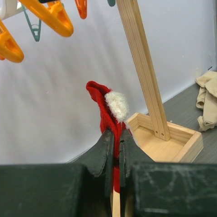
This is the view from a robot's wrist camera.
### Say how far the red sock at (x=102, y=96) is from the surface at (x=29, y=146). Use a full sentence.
Going straight from the red sock at (x=102, y=96) to the surface at (x=29, y=146) covers 53.2cm.

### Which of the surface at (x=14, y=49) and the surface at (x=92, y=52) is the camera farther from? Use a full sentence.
Between the surface at (x=14, y=49) and the surface at (x=92, y=52), the more distant from the lens is the surface at (x=92, y=52).

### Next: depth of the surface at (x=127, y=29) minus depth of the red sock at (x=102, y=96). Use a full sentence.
Along the viewing axis, the surface at (x=127, y=29) lies beyond the red sock at (x=102, y=96) by 28.7cm.

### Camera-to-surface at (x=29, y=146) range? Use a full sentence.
The image puts the surface at (x=29, y=146) at a depth of 60.4cm.

